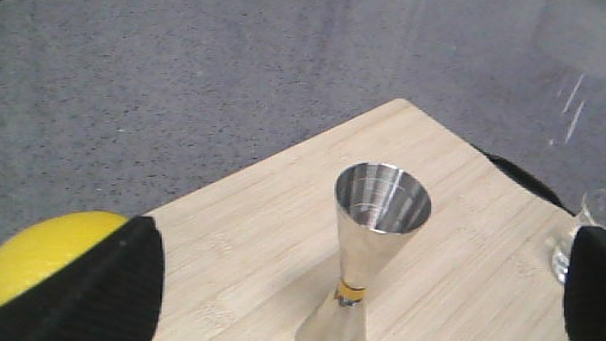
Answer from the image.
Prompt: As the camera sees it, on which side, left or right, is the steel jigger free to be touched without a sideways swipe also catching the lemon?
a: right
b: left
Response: a

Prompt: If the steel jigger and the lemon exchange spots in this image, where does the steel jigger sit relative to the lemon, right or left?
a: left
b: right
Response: a

